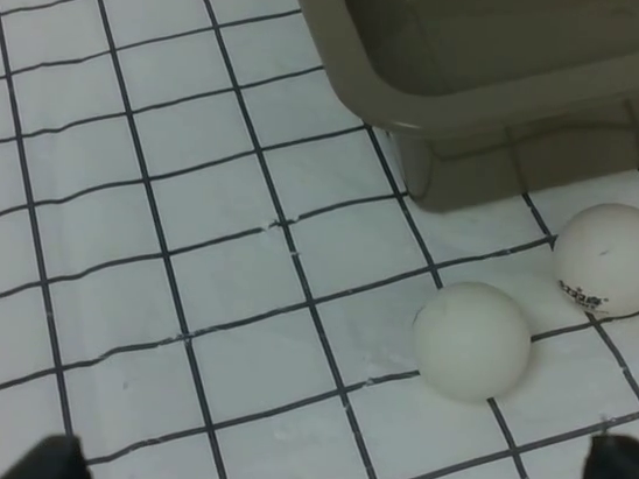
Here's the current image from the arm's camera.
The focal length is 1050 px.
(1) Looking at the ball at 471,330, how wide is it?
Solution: 3.9 cm
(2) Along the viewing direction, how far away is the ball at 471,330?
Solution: 34.7 cm
